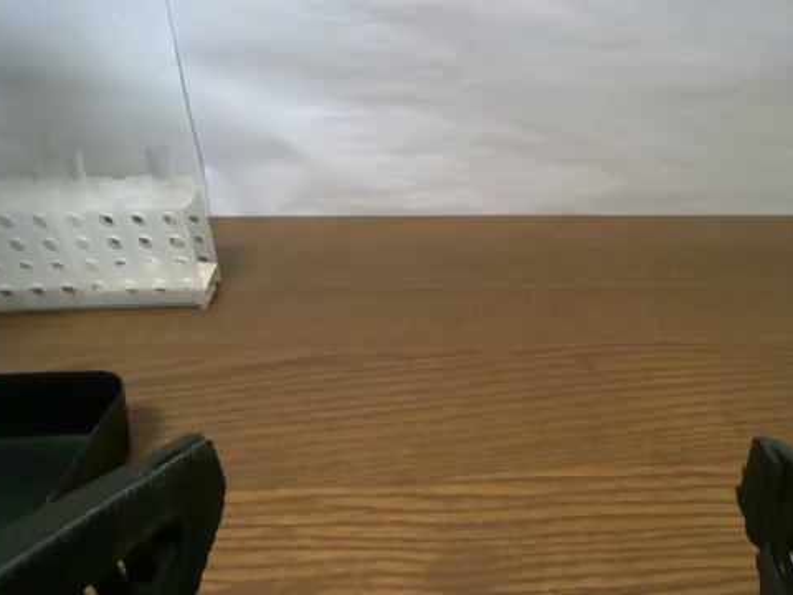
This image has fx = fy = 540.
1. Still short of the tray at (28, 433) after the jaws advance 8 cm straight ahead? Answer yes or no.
Yes.
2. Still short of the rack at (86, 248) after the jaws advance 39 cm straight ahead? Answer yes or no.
No.
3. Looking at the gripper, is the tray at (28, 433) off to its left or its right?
Left.
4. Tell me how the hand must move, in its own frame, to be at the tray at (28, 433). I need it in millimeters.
Left by 272 mm, down by 146 mm and forward by 166 mm.
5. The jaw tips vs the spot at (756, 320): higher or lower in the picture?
Lower.
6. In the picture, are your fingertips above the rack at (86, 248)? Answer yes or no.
No.
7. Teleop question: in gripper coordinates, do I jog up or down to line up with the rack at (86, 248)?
Down.
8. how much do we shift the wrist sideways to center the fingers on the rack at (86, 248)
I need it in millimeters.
Left by 302 mm.
